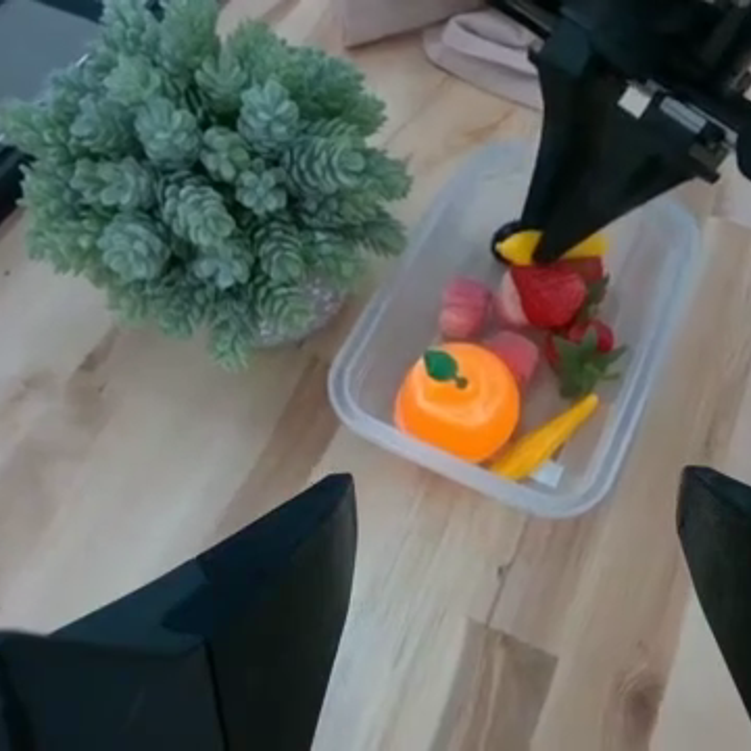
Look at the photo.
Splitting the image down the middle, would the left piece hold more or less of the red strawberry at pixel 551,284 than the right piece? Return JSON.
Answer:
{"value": "less"}
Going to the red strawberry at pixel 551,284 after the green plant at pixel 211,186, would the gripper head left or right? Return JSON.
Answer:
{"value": "right"}
